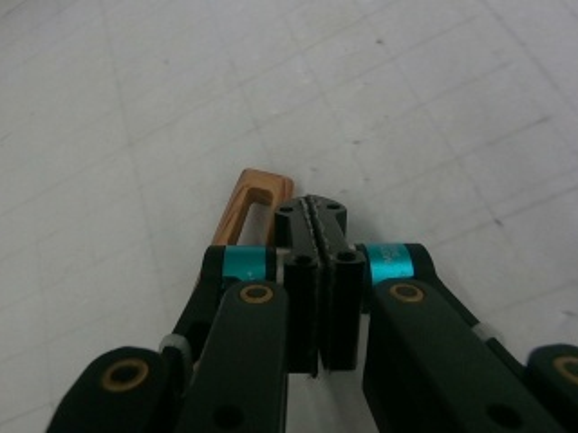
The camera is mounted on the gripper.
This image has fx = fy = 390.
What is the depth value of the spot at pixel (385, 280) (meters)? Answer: 0.07 meters.
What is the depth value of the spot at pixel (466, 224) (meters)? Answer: 0.10 meters.
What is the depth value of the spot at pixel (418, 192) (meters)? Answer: 0.11 meters.
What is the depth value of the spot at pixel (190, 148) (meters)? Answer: 0.14 meters.
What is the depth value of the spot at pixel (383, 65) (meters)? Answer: 0.12 meters.
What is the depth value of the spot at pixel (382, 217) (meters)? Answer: 0.11 meters.
